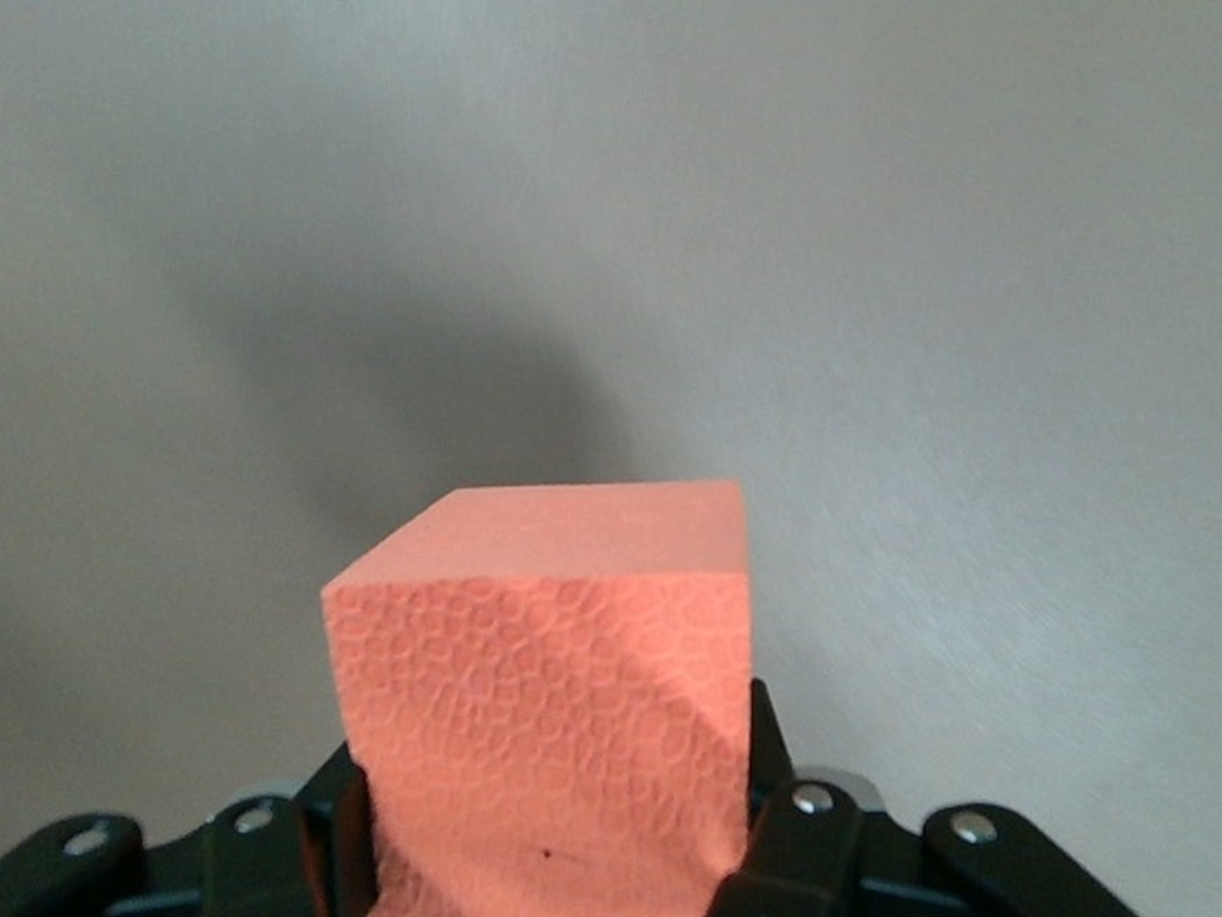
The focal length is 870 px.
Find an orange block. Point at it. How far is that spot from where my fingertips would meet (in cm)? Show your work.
Where the fingertips would meet: pixel (574, 715), depth ≈ 16.4 cm
Orange block: pixel (540, 648), depth ≈ 11.5 cm
Forward = object depth − fingertip depth = 11.5 − 16.4 = -4.9 cm
Right of the fingertips ≈ -0.1 cm
Down from the fingertips ≈ -2.7 cm
Distance = √(forward² + right² + down²) = √((-4.9)² + (-0.1)² + (-2.7)²) = 5.6 cm
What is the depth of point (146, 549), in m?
0.272
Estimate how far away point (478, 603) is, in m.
0.115
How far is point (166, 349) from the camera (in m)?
0.272
